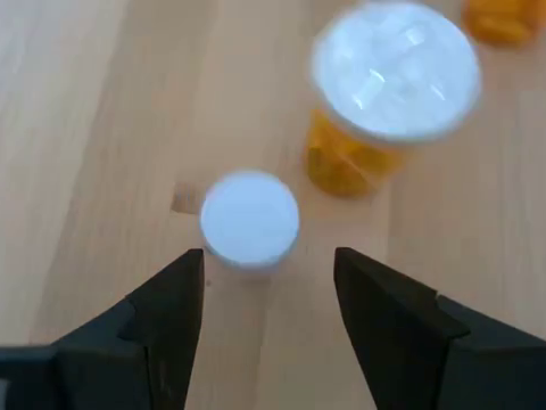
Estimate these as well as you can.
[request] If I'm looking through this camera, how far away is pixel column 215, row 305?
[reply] ~14.7 cm
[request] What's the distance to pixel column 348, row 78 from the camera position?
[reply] ~9.7 cm
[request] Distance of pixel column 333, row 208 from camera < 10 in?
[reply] yep
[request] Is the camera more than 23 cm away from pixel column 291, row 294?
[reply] nope
